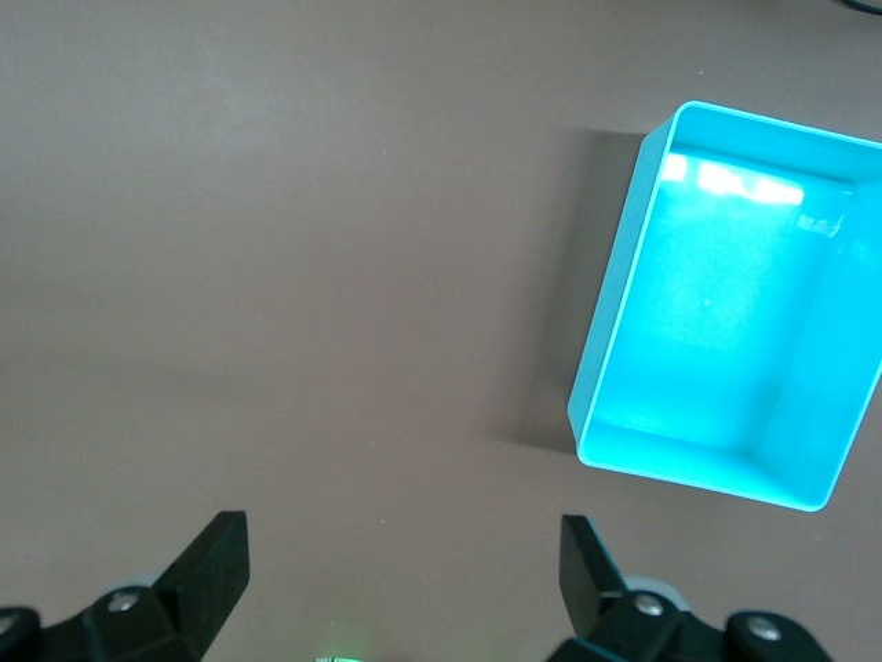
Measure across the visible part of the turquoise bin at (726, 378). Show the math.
True span ≈ 31.7 cm
Opposite edges: (701, 487), (786, 123)
Span in pixels = √((786 - 701)² + (487 - 123)²) = 374 px
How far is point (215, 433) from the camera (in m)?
0.596
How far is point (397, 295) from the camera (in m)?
0.559
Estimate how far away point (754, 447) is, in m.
0.582
